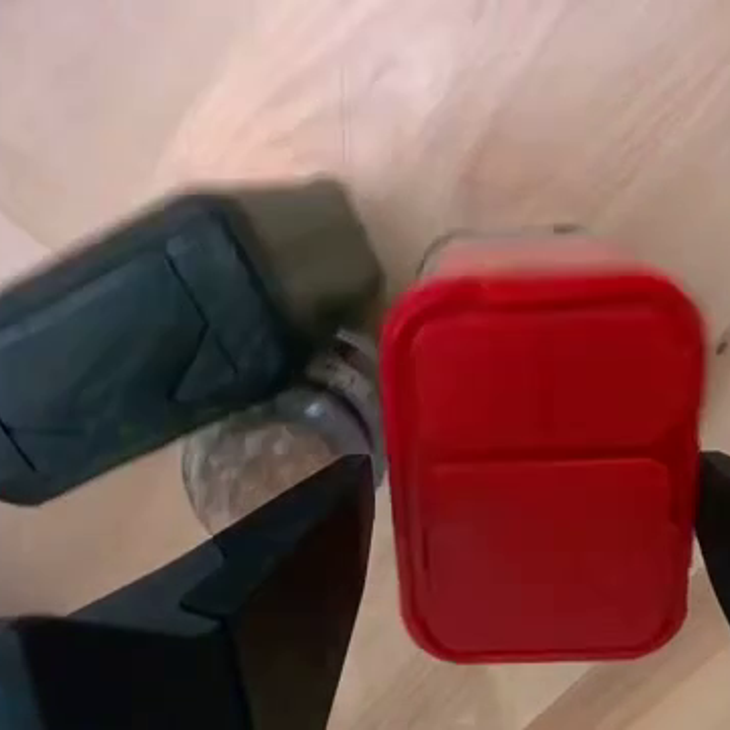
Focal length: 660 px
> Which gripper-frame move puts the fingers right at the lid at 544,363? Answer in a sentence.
In gripper coordinates, the offset from the fingertips to the lid at 544,363 is 0.2 cm to the right, 2.5 cm up and 0.9 cm back.
